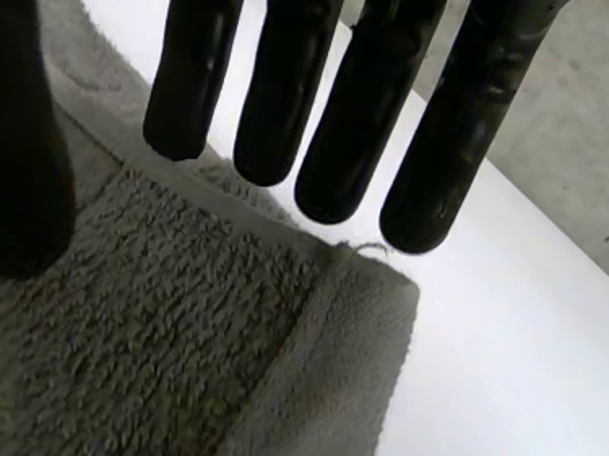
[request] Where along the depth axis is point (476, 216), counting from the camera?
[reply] roughly 38.8 cm
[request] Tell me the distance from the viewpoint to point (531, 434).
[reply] roughly 22.0 cm
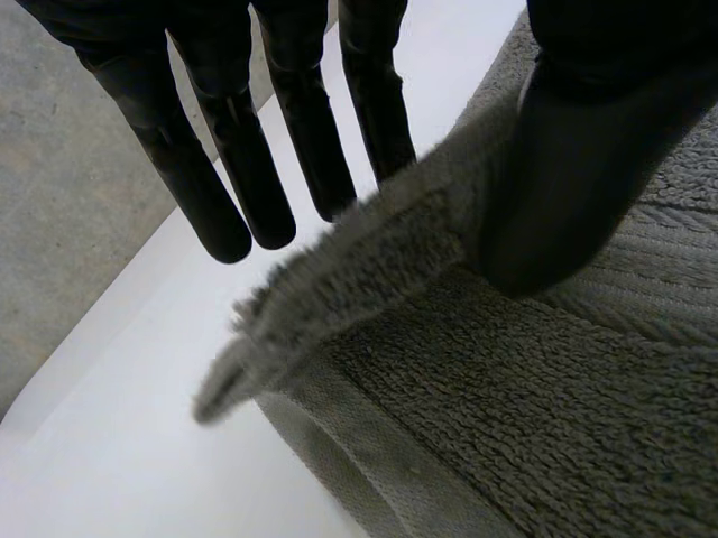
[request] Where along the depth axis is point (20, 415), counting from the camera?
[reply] roughly 43.6 cm
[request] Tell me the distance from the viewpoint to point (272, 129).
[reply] roughly 45.0 cm
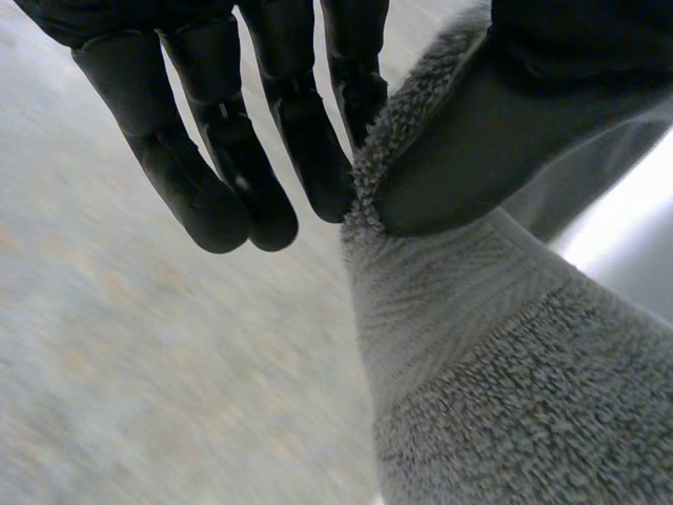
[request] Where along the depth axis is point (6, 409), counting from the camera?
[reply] roughly 46.8 cm
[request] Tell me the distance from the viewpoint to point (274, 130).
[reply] roughly 59.0 cm
